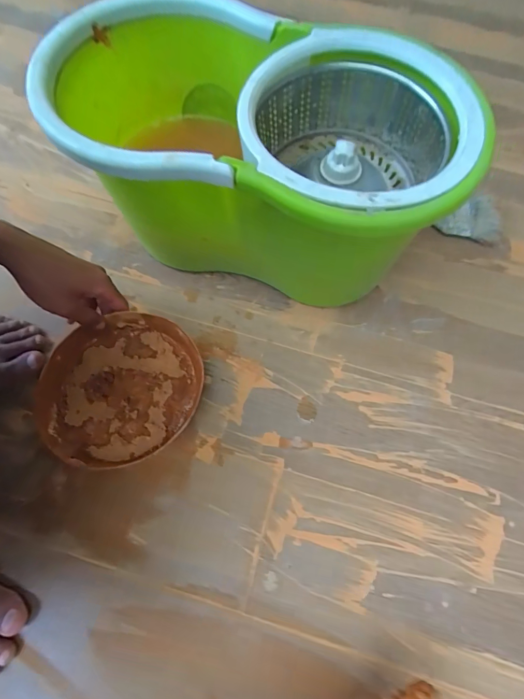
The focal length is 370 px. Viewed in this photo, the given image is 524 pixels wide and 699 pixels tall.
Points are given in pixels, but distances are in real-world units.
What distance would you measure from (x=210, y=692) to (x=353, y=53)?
66.2 centimetres

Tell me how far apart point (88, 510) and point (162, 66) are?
20.73 inches

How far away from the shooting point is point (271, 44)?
1.247 feet

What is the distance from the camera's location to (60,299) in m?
0.40

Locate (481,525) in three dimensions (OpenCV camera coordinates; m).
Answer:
(0.256, 0.202, 0.429)

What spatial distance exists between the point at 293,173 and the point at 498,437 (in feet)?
1.34

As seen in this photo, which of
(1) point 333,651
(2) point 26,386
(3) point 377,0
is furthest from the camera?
(3) point 377,0

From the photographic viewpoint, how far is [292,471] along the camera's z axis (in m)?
0.45

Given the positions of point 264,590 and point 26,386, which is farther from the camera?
point 26,386

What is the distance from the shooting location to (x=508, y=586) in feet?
1.34

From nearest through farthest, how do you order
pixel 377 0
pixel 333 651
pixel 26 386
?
pixel 333 651 < pixel 26 386 < pixel 377 0

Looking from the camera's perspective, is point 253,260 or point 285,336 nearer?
point 253,260

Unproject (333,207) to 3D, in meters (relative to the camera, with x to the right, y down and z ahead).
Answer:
(0.057, -0.114, 0.284)

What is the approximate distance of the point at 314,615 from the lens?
405 mm

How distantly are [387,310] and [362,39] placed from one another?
1.035 feet

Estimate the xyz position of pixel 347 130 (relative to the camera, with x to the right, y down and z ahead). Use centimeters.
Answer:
(11.1, -28.3, 45.5)

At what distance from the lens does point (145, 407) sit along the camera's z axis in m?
0.46

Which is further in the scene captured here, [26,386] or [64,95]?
[26,386]

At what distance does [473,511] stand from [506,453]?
8.5cm

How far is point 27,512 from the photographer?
1.444ft

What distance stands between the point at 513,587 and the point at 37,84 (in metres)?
0.70

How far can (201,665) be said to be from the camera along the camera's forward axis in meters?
0.40

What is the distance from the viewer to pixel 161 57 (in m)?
0.42
